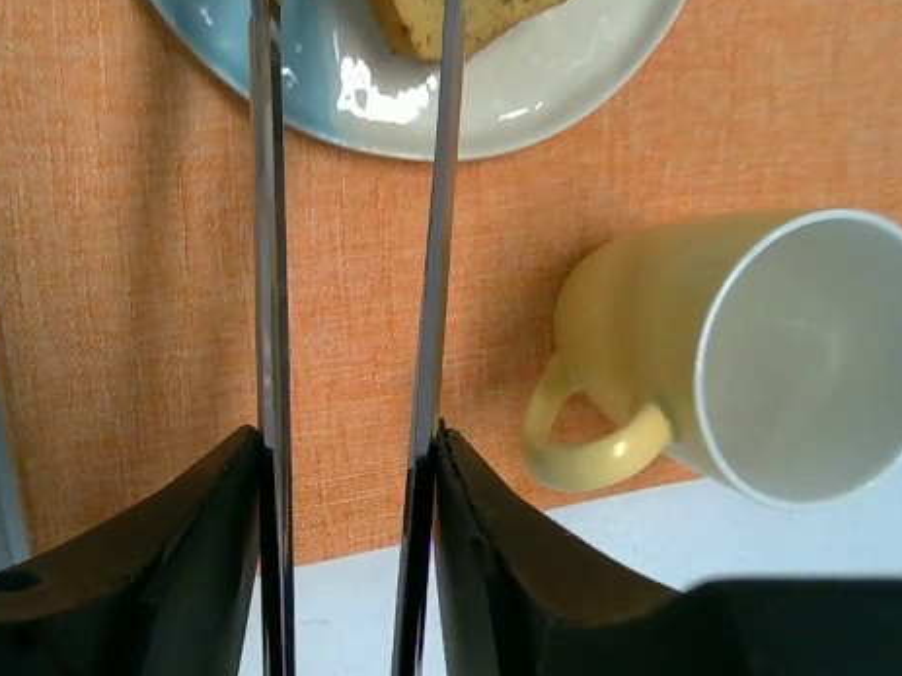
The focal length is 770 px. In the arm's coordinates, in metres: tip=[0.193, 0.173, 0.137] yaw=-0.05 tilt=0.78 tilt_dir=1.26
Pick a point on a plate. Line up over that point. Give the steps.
Plate: pixel (361, 96)
Spot straight below the gripper: (275, 361)
Error right in the image ≈ 0.028 m
Error up in the image ≈ 0.088 m
Image right, in the arm's axes = (cos(yaw), sin(yaw)) = (cos(-0.05), sin(-0.05)) = (0.999, -0.050)
Image up, in the arm's axes = (-sin(yaw), cos(yaw)) = (0.050, 0.999)
Move = error right × image right + error up × image up = 0.028 × (0.999, -0.050) + 0.088 × (0.050, 0.999) = (0.032, 0.087) m
New position = tip + move = (0.193, 0.173) + (0.032, 0.087) = (0.225, 0.260) m
Length of the move = √(0.032² + 0.087²) = 0.093 m
Lined up to begin with (within 0.02 m)? 0.093 ≥ 0.02, so no
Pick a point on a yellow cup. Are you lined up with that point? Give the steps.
Yellow cup: pixel (766, 347)
Spot straight below the gripper: (275, 361)
Error right in the image ≈ 0.141 m
Error up in the image ≈ 0.010 m
Image right, in the arm's axes = (cos(yaw), sin(yaw)) = (cos(-0.05), sin(-0.05)) = (0.999, -0.050)
Image up, in the arm's axes = (-sin(yaw), cos(yaw)) = (0.050, 0.999)
Move = error right × image right + error up × image up = 0.141 × (0.999, -0.050) + 0.010 × (0.050, 0.999) = (0.141, 0.003) m
New position = tip + move = (0.193, 0.173) + (0.141, 0.003) = (0.334, 0.176) m
Length of the move = √(0.141² + 0.003²) = 0.141 m
Lined up (within 0.02 m)? 0.141 ≥ 0.02, so no
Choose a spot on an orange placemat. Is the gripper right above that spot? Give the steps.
Orange placemat: pixel (793, 86)
Spot straight below the gripper: (275, 361)
Error right in the image ≈ 0.198 m
Error up in the image ≈ 0.102 m
Image right, in the arm's axes = (cos(yaw), sin(yaw)) = (cos(-0.05), sin(-0.05)) = (0.999, -0.050)
Image up, in the arm's axes = (-sin(yaw), cos(yaw)) = (0.050, 0.999)
Move = error right × image right + error up × image up = 0.198 × (0.999, -0.050) + 0.102 × (0.050, 0.999) = (0.203, 0.092) m
New position = tip + move = (0.193, 0.173) + (0.203, 0.092) = (0.396, 0.265) m
Length of the move = √(0.203² + 0.092²) = 0.223 m
Lined up (within 0.02 m)? 0.223 ≥ 0.02, so no
